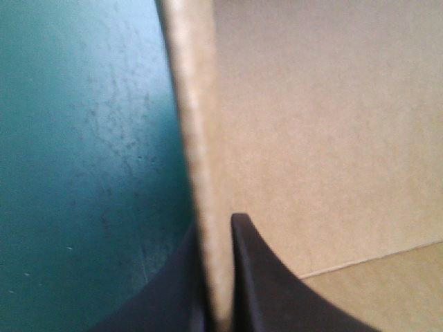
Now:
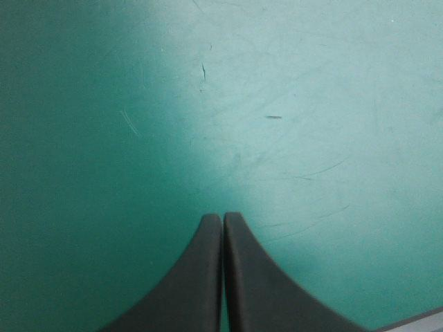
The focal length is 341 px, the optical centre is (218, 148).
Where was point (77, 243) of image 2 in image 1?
out of view
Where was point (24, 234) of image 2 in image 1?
out of view
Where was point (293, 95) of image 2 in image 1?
out of view
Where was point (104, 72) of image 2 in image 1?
out of view
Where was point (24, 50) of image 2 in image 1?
out of view
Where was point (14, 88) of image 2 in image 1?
out of view
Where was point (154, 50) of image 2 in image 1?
out of view
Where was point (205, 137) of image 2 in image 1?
out of view
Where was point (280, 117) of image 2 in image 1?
out of view
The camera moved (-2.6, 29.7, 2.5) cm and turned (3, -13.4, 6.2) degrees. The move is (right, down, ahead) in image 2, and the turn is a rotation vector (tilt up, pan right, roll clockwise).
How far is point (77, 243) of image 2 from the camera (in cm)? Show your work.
In image 1: out of view, so can't triangulate
Depth ≈ 19.0 cm
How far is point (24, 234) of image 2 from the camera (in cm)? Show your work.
In image 1: out of view, so can't triangulate
Depth ≈ 19.2 cm
